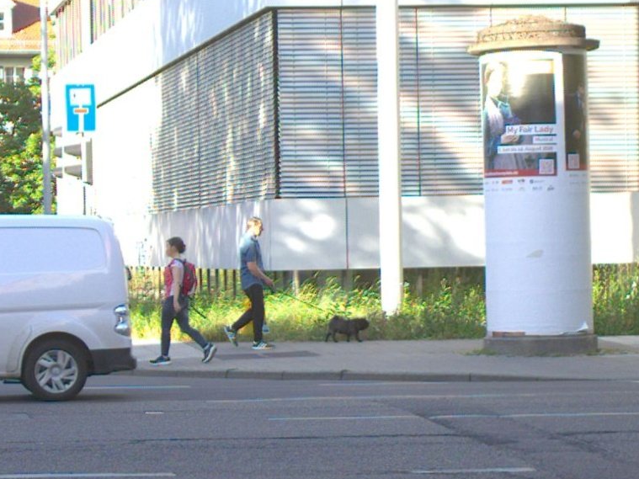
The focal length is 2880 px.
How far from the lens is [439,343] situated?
126 feet

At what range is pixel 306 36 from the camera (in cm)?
4710

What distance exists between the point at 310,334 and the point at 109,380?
12387 millimetres

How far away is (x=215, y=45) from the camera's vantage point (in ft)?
188

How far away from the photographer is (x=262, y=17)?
50.2 m

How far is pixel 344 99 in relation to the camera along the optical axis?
47.2m

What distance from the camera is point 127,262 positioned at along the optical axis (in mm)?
28314

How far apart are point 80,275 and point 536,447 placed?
27.6 ft

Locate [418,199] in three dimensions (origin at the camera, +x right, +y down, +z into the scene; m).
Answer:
(1.48, -0.61, 43.33)

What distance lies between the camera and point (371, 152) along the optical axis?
155 feet

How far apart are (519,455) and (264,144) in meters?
31.6

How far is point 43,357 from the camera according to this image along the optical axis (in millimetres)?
28165

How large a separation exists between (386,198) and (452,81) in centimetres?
222

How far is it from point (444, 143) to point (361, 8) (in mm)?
2583

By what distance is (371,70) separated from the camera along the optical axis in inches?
1864

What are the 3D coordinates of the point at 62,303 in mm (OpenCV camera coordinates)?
(-2517, 618, 28170)

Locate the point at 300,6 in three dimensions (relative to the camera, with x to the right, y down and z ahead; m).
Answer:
(-0.31, -3.79, 47.34)

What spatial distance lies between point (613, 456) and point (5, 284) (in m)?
9.55
